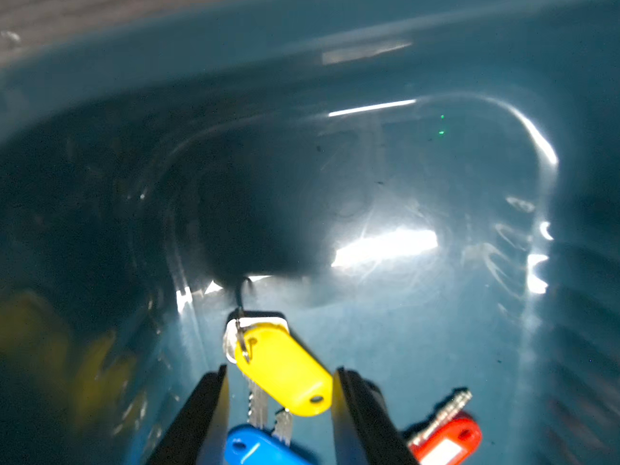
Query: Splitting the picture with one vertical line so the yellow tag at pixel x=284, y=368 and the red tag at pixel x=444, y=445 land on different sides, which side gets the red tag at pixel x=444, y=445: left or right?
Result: Right
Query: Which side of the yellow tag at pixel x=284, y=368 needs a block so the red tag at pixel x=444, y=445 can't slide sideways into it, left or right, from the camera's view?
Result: Right
